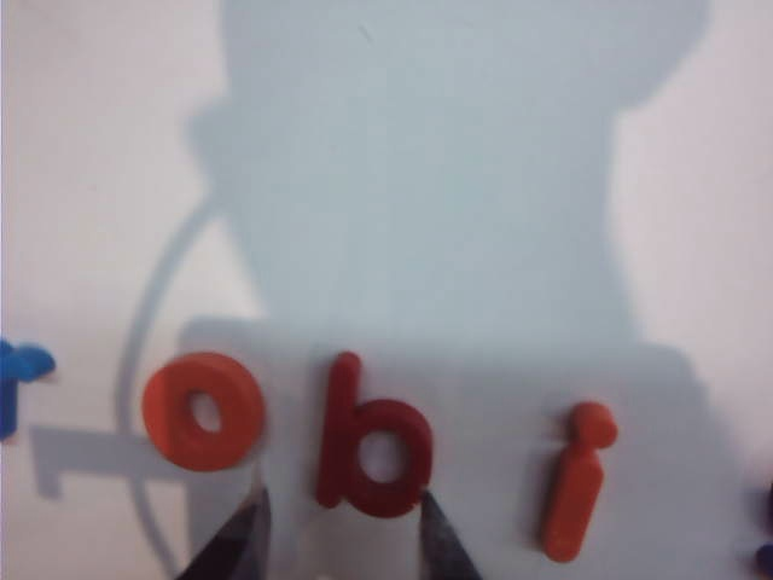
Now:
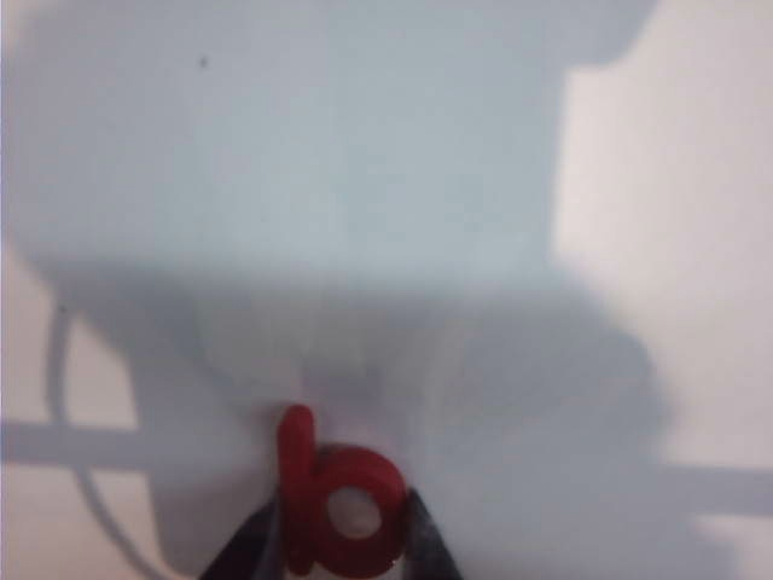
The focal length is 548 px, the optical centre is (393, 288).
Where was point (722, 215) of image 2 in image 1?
out of view
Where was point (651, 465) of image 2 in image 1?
out of view
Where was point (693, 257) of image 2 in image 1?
out of view
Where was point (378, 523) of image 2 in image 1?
moved
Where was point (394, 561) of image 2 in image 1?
on the gripper
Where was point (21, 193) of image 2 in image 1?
out of view
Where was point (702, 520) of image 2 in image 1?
out of view
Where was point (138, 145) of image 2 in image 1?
out of view
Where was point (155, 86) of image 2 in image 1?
out of view
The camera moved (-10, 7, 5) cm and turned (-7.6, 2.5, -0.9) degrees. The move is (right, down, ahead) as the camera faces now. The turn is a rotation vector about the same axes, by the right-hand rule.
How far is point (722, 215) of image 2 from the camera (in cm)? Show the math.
In image 1: out of view, so can't triangulate
Depth by eye ≈ 8.6 cm
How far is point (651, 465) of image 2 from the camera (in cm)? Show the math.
In image 1: out of view, so can't triangulate
Depth by eye ≈ 10.1 cm
